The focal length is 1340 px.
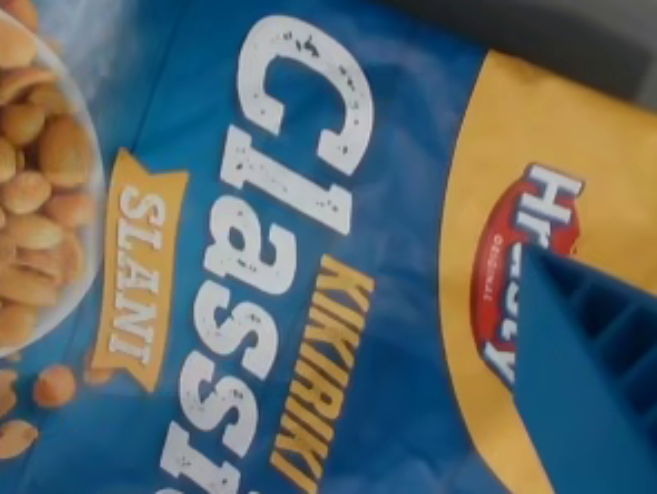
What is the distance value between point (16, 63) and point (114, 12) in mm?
23

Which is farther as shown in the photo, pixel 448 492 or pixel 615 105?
pixel 448 492

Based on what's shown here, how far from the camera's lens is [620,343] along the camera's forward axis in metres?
0.131

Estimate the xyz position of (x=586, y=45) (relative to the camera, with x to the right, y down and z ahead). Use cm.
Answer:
(5.3, -4.2, 28.3)

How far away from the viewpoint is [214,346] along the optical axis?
0.948 ft

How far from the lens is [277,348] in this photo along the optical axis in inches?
11.28

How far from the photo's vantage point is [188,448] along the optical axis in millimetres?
295

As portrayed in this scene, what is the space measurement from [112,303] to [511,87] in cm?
9.6

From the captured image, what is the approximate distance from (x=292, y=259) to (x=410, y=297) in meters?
0.025

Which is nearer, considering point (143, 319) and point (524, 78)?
point (524, 78)

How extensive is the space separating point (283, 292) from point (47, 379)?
0.059m

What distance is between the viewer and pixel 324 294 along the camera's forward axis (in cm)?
28.0

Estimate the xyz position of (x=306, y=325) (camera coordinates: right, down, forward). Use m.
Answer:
(-0.005, 0.017, 0.284)

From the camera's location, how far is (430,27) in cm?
26.1

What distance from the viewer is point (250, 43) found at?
263mm

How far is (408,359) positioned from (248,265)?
39mm

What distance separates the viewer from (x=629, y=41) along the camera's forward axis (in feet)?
0.930

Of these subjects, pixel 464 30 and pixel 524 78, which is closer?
pixel 524 78

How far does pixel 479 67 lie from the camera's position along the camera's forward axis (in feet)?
0.852

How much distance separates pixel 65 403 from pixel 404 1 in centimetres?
11.5

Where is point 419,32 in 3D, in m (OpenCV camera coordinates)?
(0.017, -0.041, 0.261)
